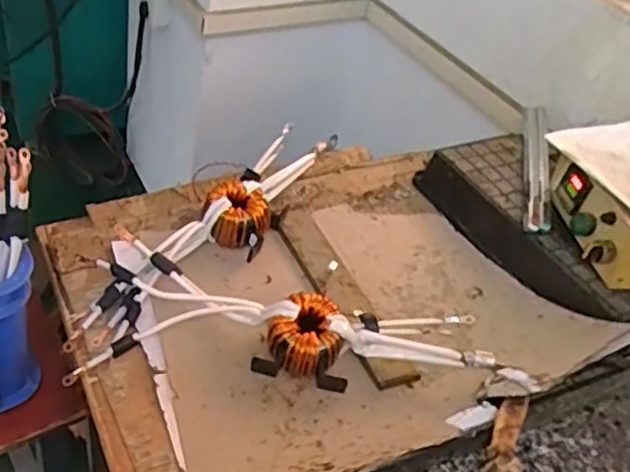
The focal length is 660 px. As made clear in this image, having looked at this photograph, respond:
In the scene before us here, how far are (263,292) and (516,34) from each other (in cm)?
69.9

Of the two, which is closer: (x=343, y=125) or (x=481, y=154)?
(x=481, y=154)

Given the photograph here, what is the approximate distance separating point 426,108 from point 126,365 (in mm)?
1210

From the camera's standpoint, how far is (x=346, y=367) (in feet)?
2.505

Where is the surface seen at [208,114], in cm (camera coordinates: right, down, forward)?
(-27.6, -31.2, 168.6)

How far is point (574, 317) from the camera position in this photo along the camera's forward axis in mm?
843

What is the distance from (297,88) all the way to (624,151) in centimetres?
87.2

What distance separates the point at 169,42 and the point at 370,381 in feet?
3.544

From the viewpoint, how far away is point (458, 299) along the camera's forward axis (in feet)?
2.901

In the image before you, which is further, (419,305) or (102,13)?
(102,13)

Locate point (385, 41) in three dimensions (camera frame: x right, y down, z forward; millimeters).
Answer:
(145, -433, 1549)

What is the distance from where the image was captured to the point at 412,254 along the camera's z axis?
936 millimetres

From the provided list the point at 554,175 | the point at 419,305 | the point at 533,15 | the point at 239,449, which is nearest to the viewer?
the point at 239,449

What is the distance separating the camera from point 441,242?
0.971 meters

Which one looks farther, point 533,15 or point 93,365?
point 533,15

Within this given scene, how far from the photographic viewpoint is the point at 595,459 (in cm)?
72.0

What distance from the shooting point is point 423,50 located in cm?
156.7

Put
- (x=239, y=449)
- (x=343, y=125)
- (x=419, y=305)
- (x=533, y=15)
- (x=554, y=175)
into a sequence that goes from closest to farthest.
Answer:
(x=239, y=449), (x=419, y=305), (x=554, y=175), (x=533, y=15), (x=343, y=125)

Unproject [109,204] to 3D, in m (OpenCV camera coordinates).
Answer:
(-0.286, -0.044, 0.888)

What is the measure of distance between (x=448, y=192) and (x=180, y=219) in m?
0.396

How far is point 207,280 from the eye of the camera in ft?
2.782

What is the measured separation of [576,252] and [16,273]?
672 millimetres

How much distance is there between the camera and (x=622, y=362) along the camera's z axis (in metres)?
0.824
